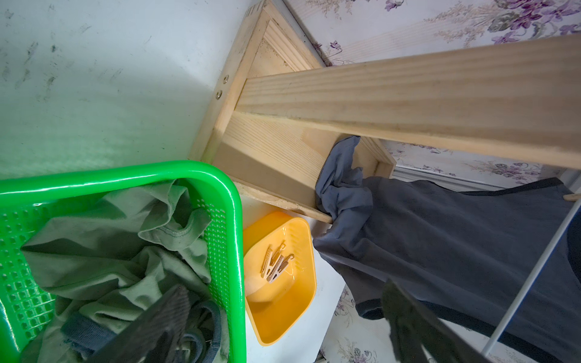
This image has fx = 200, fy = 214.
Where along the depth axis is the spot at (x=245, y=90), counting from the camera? 0.265m.
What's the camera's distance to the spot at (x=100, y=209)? 0.220m.
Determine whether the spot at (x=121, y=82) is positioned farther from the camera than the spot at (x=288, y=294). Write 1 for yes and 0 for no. 0
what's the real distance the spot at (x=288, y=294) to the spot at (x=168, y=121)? 0.433m.
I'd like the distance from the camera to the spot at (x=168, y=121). 0.265m.
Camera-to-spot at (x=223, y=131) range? 0.263m.
